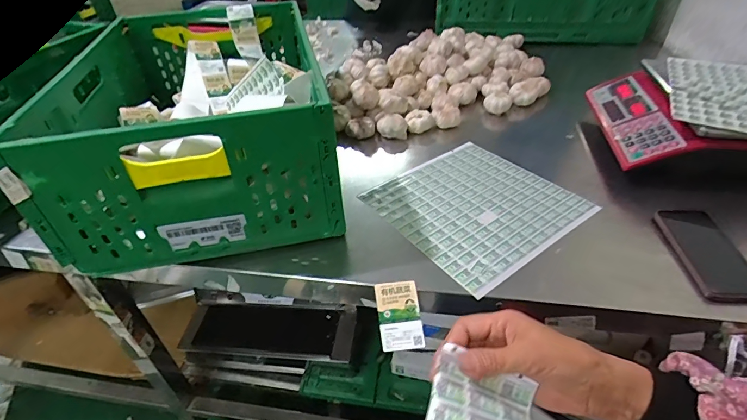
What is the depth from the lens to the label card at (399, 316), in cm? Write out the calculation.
Edge pixels: (395, 281), (404, 350)
Physical size parallel to the image plane ≈ 9.4 cm
Size in the image = √((404 − 395)² + (350 − 281)²) = 70 px
Focal length ≈ 400 px
Distance = focal length × physical size ÷ size in the image = 400 × 9.4 ÷ 70 = 53.7 cm
